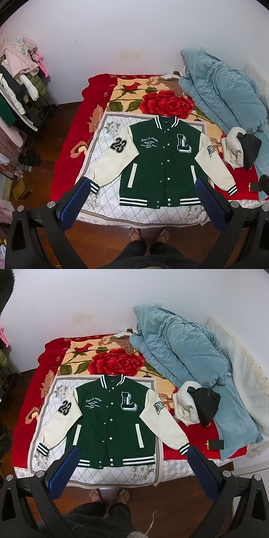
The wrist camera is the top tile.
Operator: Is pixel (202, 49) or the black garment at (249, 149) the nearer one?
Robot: The closer one is the black garment at (249, 149).
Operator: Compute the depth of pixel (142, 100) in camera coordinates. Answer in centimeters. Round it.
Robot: That's 105 centimeters.
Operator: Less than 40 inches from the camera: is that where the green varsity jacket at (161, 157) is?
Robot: yes
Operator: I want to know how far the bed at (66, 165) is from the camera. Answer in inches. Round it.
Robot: Looks like 28 inches.
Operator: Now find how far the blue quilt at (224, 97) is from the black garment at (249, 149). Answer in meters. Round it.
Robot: Around 0.42 meters, point to point.
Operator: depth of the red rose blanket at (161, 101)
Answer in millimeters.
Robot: The depth is 1026 millimeters.
